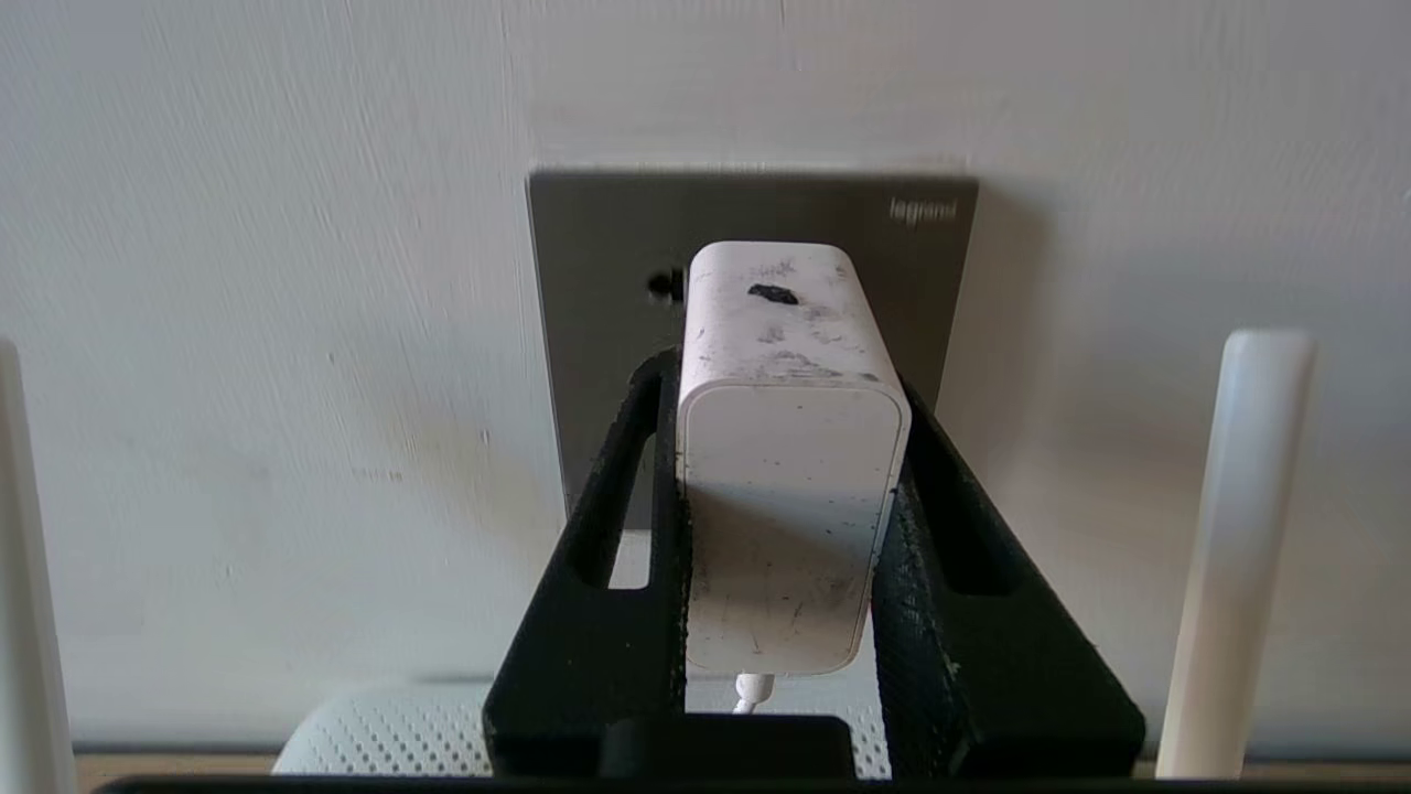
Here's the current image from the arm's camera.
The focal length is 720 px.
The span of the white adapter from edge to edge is 3 centimetres.
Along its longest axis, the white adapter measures 7 centimetres.
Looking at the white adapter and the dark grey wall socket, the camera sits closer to the white adapter.
